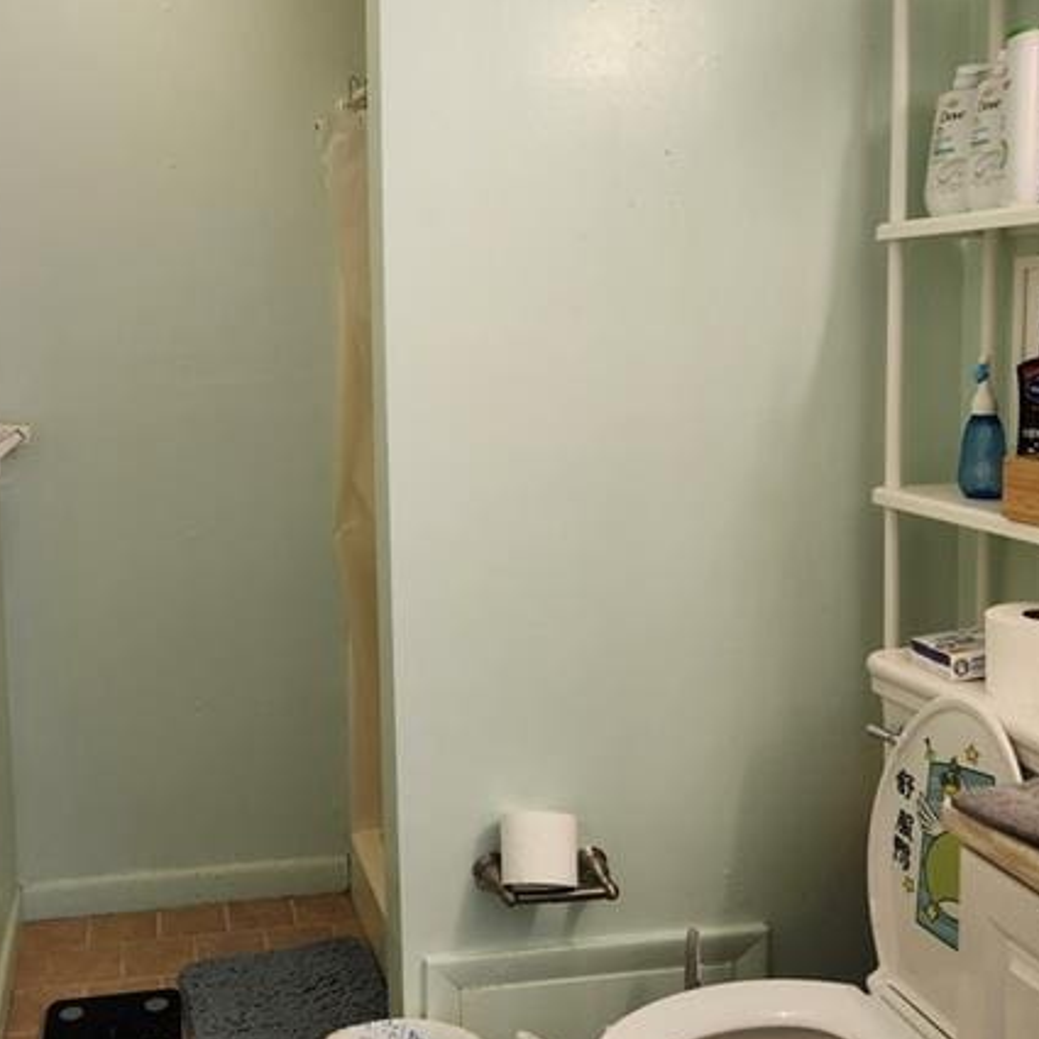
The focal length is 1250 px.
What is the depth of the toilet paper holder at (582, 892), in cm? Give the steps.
Edges: (473, 879), (612, 872)
True size ~ 22.4 cm
Size in pixels = sqrt((612 - 473)**2 + (879 - 872)**2) = 139 px
Depth = focal length * true size / size in pixels = 1250 * 22.4 / 139 = 201.4 cm
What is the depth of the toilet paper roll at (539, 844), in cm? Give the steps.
Edges: (498, 848), (579, 848)
True size ~ 12.8 cm
Size in pixels = 579 - 498 = 81 px
Depth = focal length * true size / size in pixels = 1250 * 12.8 / 81 = 197.5 cm
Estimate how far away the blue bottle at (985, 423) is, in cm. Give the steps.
Edges: (988, 363), (977, 501)
True size ~ 20.8 cm
Size in pixels = sqrt((988 - 977)**2 + (501 - 363)**2) = 138 px
Depth = focal length * true size / size in pixels = 1250 * 20.8 / 138 = 188.4 cm
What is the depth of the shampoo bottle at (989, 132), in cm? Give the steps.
Edges: (986, 61), (985, 209)
True size ~ 21.1 cm
Size in pixels = sqrt((986 - 985)**2 + (209 - 61)**2) = 148 px
Depth = focal length * true size / size in pixels = 1250 * 21.1 / 148 = 178.2 cm
